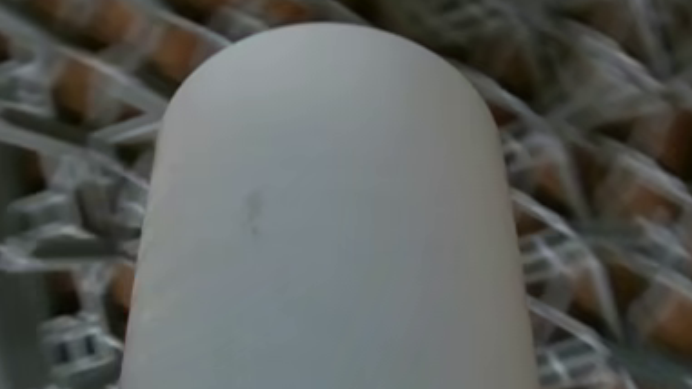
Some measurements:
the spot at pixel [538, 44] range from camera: 0.28m.
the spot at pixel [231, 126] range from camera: 0.08m.
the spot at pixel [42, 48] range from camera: 0.29m.
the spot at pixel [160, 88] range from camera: 0.29m.
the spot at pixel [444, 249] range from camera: 0.08m.
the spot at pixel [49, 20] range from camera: 0.30m.
